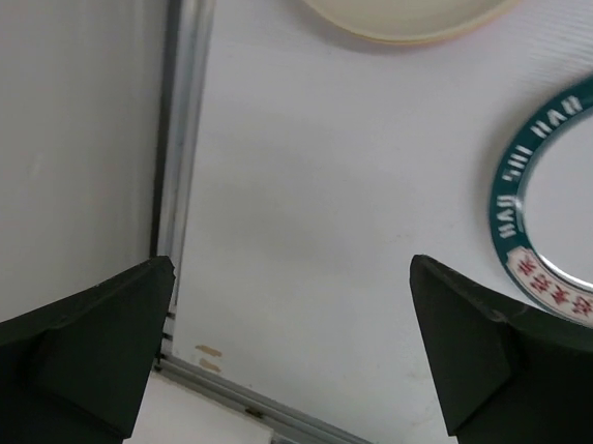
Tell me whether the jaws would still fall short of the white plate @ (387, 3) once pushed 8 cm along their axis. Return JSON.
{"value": true}
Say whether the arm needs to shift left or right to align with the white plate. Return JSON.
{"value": "right"}
